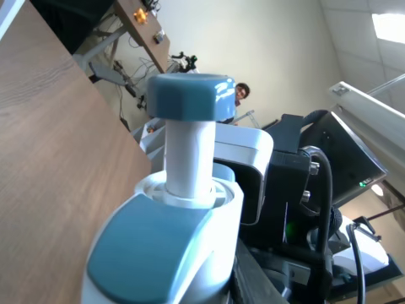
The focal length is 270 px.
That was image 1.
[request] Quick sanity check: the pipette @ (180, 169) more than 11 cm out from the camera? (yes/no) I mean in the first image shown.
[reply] no
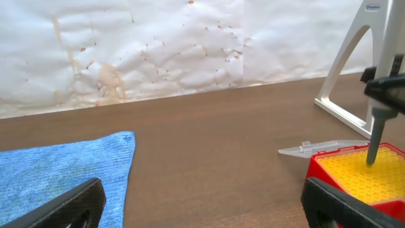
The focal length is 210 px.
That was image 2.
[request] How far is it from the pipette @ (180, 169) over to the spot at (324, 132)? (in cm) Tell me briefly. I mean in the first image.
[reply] Estimated: 17 cm.
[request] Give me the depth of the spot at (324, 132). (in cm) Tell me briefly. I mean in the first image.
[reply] I'd estimate 21 cm.
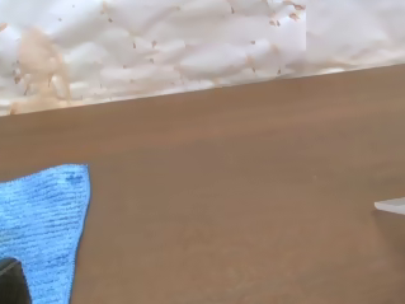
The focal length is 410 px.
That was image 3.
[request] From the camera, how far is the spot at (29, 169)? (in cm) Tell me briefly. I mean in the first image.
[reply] The spot at (29, 169) sits about 42 cm away.
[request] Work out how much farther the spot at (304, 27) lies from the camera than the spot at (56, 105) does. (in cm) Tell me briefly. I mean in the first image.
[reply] I'd say 321 cm.
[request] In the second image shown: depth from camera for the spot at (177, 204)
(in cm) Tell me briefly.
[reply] Around 29 cm.
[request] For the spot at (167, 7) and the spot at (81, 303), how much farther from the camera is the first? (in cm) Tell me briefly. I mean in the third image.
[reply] Roughly 25 cm.
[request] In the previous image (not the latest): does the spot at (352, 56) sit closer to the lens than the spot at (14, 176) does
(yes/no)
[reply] no
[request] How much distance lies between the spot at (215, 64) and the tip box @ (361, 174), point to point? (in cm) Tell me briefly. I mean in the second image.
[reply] Straight line: 44 cm.
